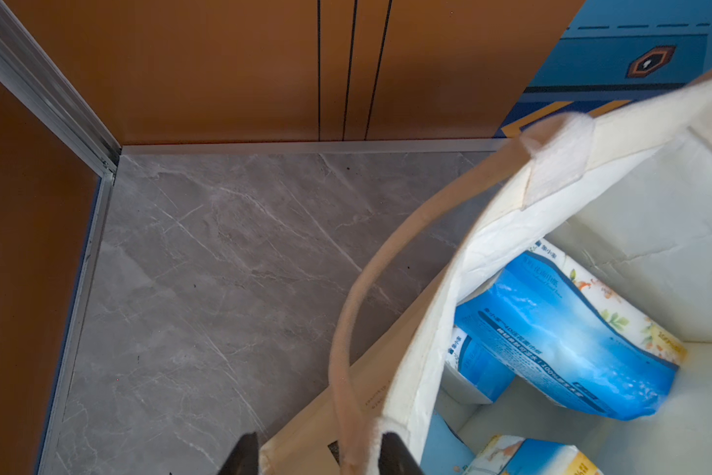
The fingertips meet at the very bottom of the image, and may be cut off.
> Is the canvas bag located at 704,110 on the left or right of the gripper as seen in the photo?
Right
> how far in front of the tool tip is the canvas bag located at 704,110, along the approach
Around 12.2 cm
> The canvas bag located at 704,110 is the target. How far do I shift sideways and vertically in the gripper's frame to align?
19.7 cm to the right, 7.8 cm up
